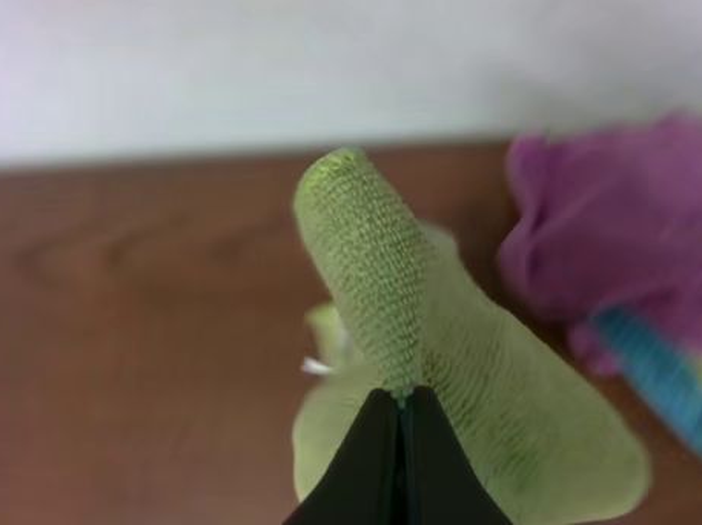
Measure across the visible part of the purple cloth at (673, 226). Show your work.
True size ≈ 16.6 cm
Opposite edges: (667, 120), (682, 348)
Size in the image = √((682 − 667)² + (348 − 120)²) = 228 px
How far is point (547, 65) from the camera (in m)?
0.429
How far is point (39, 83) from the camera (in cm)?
45.9
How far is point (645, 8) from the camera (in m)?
0.380
